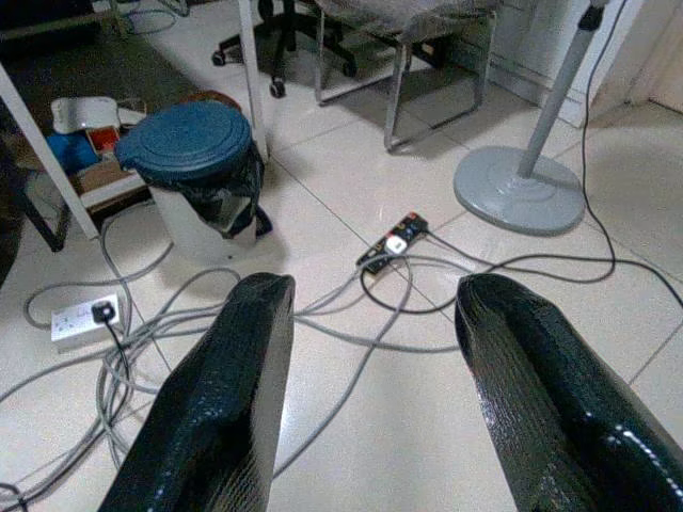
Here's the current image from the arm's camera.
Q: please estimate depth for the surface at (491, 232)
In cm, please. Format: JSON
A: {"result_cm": 111.2}
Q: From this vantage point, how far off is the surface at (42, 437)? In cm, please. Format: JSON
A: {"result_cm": 76.8}
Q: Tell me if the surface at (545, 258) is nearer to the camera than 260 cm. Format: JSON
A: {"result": true}
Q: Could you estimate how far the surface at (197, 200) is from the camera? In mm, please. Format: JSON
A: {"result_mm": 842}
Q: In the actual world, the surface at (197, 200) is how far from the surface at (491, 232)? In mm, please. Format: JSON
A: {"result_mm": 716}
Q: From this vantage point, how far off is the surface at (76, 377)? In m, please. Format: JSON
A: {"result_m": 0.840}
